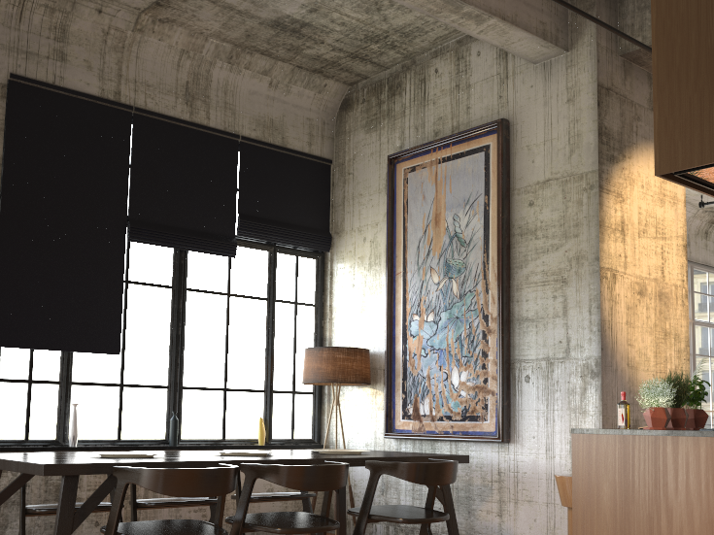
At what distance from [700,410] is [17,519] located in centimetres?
587

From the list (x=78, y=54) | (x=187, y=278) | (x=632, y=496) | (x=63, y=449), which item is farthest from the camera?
(x=187, y=278)

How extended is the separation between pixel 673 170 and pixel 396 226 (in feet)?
17.6

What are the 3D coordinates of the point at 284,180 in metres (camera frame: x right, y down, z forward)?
(-0.84, -1.00, 10.02)

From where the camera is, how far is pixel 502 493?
25.9 feet

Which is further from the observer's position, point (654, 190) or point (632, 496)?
point (654, 190)

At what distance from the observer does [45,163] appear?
8215 mm

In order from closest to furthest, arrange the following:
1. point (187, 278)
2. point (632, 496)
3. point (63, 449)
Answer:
1. point (632, 496)
2. point (63, 449)
3. point (187, 278)

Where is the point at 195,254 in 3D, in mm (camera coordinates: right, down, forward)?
(-1717, -130, 9232)

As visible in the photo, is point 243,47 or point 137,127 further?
point 243,47

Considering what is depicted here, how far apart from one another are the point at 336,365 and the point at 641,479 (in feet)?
17.1

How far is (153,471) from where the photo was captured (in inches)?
196

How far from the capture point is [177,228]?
9020 millimetres

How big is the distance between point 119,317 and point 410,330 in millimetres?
2950

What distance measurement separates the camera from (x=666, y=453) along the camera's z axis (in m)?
3.94

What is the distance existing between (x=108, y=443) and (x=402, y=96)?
15.9 ft

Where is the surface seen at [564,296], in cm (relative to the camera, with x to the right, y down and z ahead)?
(186, 26, 768)

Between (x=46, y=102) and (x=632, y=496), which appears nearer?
(x=632, y=496)

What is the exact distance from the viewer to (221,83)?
9586 mm

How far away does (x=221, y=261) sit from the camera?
9.42 meters

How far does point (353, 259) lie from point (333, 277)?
1.27 ft

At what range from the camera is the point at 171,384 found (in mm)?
8825

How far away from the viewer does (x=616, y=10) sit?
809cm
